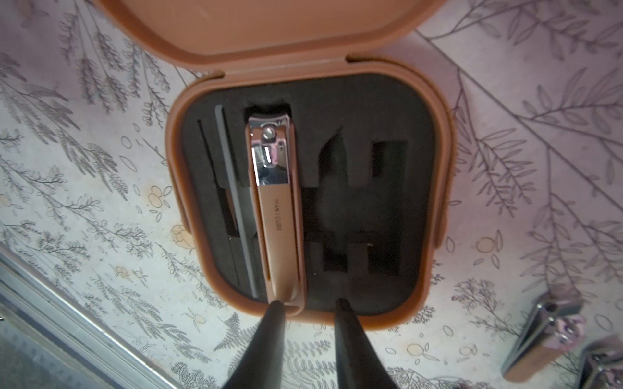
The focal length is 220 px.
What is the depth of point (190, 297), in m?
0.153
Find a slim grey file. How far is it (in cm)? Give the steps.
Pixel: (238, 201)
Edges: (217, 105), (254, 298)
Size in pixels = sqrt((254 - 217)^2 + (298 - 105)^2) = 197 px
Actual size: about 9.1 cm
Depth = focal length * actual size / size in pixels = 220 * 9.1 / 197 = 10.2 cm
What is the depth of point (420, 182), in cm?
8.2
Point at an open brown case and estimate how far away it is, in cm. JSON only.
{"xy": [442, 201], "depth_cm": 7.9}
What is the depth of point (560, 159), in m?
0.081
